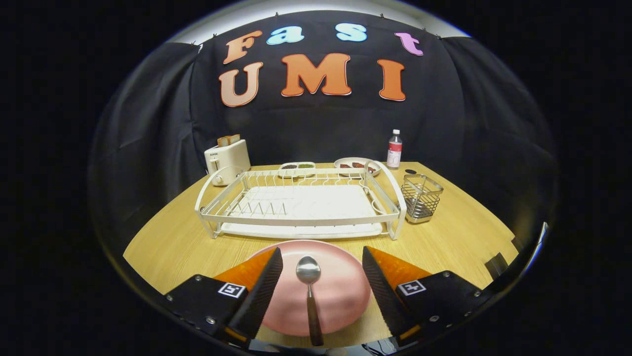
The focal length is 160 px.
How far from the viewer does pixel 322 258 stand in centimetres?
23.2

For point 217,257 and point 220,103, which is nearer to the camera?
point 217,257

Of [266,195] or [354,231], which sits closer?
[354,231]

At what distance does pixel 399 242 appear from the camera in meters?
0.257

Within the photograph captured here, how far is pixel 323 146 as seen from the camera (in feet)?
2.570

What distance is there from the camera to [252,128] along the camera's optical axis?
74.0cm

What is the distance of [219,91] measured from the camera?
62.5 cm

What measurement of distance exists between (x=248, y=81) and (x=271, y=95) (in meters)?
0.181

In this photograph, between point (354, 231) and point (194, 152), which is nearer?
point (354, 231)

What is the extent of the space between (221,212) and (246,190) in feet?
0.438

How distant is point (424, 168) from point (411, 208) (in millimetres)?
475

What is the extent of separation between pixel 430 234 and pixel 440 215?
98 mm

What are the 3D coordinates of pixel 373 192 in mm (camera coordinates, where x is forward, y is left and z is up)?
(429, -147, -25)

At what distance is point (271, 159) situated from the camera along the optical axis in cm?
81.6

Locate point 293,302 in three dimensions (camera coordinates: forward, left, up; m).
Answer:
(0.157, 0.036, -0.181)

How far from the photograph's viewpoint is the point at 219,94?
2.075ft

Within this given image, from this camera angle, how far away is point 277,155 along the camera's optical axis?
806mm
